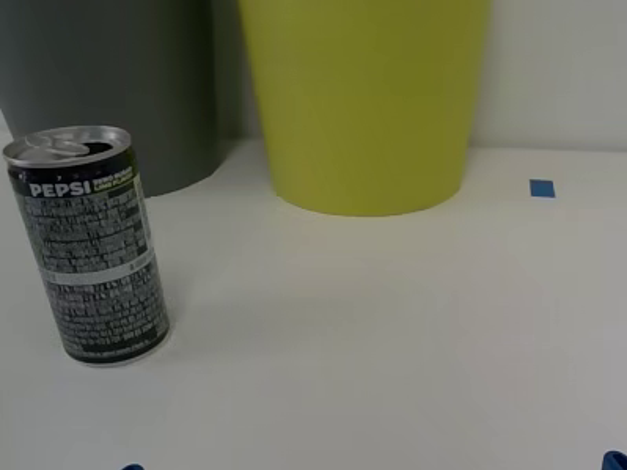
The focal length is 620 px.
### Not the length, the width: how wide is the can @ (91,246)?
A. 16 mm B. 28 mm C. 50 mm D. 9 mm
C

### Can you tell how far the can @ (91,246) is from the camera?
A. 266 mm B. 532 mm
A

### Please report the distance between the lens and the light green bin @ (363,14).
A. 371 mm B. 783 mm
A

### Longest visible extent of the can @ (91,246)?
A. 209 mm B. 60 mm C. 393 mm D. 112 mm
D

